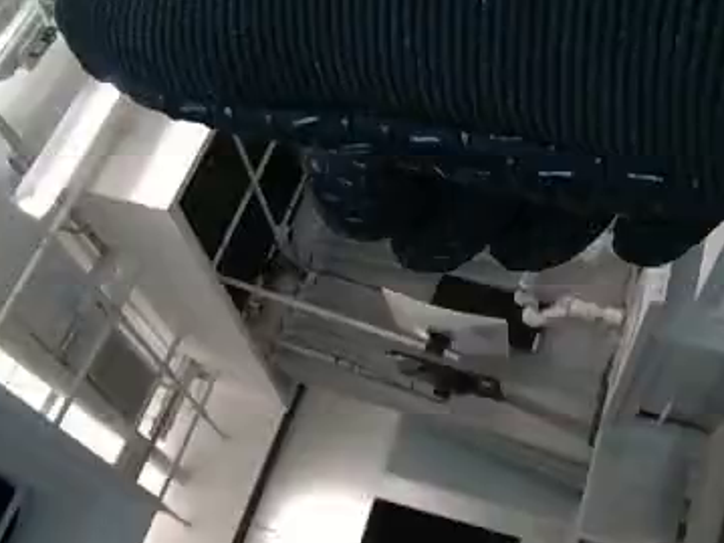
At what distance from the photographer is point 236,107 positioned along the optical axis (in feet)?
0.325

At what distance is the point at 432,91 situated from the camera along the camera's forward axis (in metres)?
0.086

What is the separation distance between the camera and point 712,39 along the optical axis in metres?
0.072

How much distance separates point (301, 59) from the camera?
93mm

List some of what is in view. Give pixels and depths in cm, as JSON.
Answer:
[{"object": "black glove", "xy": [644, 65], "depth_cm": 7.6}]

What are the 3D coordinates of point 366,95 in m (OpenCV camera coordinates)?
(0.001, -0.019, 0.091)

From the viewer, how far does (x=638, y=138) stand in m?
0.079

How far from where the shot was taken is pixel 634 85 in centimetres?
7.7

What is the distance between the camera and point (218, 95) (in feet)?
0.323

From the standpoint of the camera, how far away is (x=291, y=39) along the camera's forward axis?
0.093 meters
